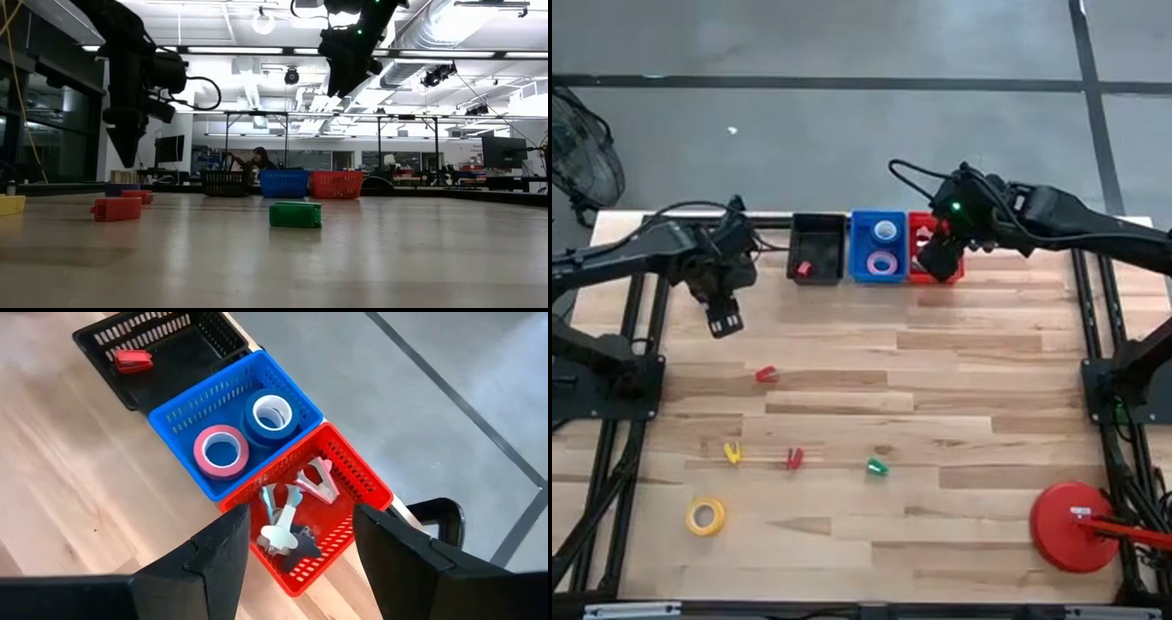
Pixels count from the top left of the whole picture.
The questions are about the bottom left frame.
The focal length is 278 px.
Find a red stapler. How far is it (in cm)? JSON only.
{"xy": [133, 360], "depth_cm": 32.3}
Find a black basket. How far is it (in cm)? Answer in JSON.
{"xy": [162, 346], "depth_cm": 35.9}
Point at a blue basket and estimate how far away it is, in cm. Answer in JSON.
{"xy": [224, 414], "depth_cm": 34.3}
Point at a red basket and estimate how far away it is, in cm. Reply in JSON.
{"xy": [342, 495], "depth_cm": 34.0}
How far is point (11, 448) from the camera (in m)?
0.292
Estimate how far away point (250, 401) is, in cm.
30.4
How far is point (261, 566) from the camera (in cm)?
30.4
